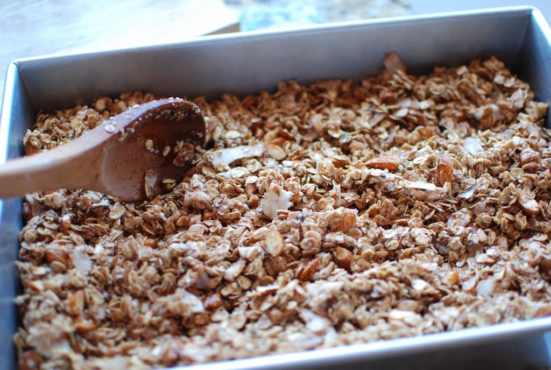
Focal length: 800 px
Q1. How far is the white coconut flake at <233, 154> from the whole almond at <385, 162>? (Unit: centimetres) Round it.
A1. Close to 9 centimetres.

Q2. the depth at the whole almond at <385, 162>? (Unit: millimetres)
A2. Around 472 millimetres.

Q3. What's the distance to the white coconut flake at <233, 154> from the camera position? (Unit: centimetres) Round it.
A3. The white coconut flake at <233, 154> sits about 48 centimetres away.

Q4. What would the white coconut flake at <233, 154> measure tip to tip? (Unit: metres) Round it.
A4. close to 0.03 metres

